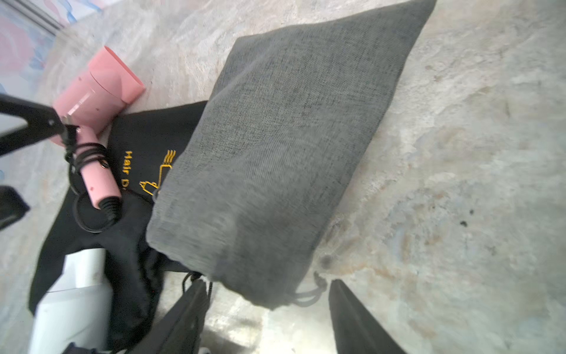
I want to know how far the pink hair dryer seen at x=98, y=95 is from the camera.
31.3 centimetres
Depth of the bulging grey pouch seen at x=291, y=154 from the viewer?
15.6 centimetres
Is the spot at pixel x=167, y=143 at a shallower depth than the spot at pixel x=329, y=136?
no
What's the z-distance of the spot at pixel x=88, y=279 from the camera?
22.9 centimetres
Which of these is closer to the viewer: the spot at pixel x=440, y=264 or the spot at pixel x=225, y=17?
the spot at pixel x=440, y=264
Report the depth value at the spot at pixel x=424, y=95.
20.0 centimetres
